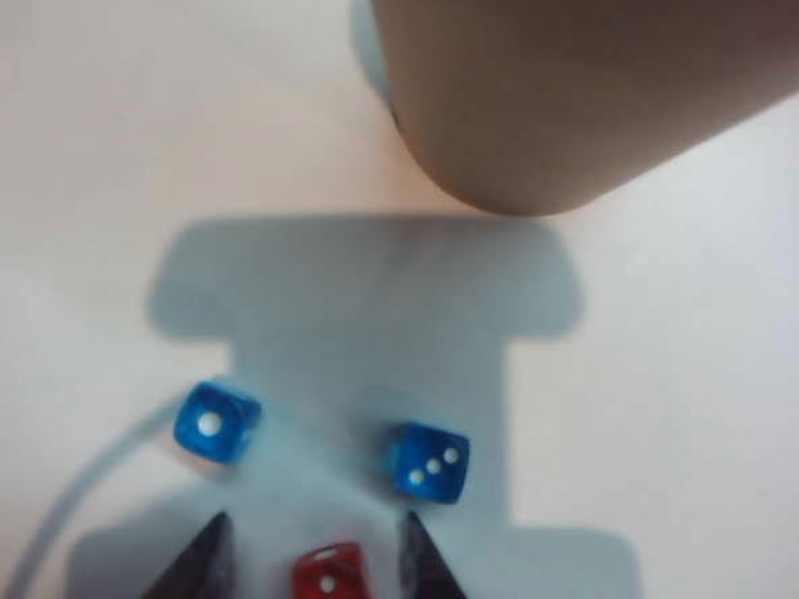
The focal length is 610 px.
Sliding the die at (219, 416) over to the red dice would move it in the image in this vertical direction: down.
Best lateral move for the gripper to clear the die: right.
